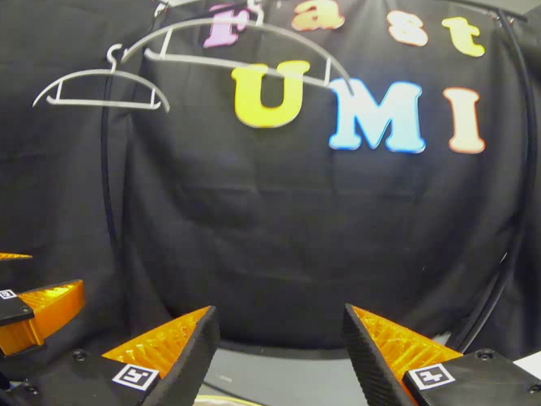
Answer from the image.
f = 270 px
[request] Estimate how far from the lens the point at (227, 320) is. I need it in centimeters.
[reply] Approximately 105.6 centimeters
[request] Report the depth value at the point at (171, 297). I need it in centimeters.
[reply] Approximately 110.1 centimeters
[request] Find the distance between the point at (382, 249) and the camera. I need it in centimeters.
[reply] Approximately 88.5 centimeters
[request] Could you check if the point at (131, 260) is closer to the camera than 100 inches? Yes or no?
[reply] Yes
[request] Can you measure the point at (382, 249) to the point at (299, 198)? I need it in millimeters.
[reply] Approximately 379 millimeters
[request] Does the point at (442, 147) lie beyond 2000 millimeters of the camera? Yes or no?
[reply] No
